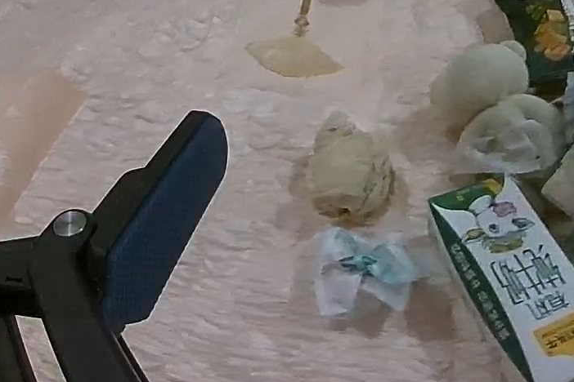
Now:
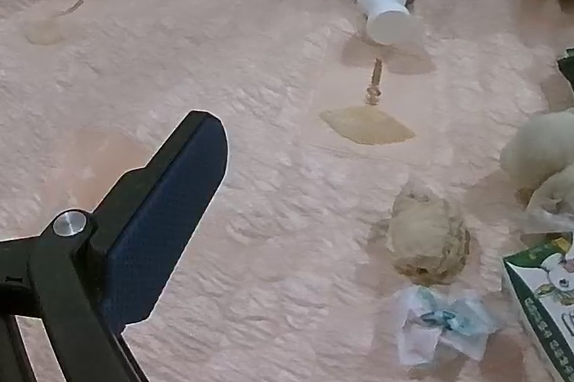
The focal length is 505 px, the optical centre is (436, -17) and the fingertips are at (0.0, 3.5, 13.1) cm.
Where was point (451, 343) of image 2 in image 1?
[372, 292]
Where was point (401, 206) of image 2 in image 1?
[323, 141]
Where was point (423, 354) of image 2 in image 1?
[343, 303]
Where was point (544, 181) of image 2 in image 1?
[474, 117]
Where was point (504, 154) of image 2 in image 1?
[433, 88]
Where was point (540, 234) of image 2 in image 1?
[469, 175]
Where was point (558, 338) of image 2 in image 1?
[487, 289]
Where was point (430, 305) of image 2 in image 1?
[351, 249]
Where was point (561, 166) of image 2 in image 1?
[493, 101]
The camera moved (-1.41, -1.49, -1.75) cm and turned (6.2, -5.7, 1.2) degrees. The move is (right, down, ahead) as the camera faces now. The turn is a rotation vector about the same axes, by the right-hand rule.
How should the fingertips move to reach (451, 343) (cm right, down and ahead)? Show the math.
Same point in image 1: (372, 292)
Lens distortion: too large to triangulate
Depth: about 20.4 cm
Right of the camera: about 0.7 cm
Down from the camera: about 18.0 cm
Offset = (right, down, depth) - fingertips = (0.7, 18.0, 20.4) - (0.0, 3.5, 13.1) = (0.7, 14.5, 7.3) cm
Is that point where the fingertips would close? no
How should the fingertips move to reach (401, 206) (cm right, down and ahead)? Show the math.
Same point in image 1: (323, 141)
Lens distortion: too large to triangulate
Depth: about 28.2 cm
Right of the camera: about -2.1 cm
Down from the camera: about 13.5 cm
Offset = (right, down, depth) - fingertips = (-2.1, 13.5, 28.2) - (0.0, 3.5, 13.1) = (-2.1, 10.0, 15.1) cm
Is that point where the fingertips would close? no
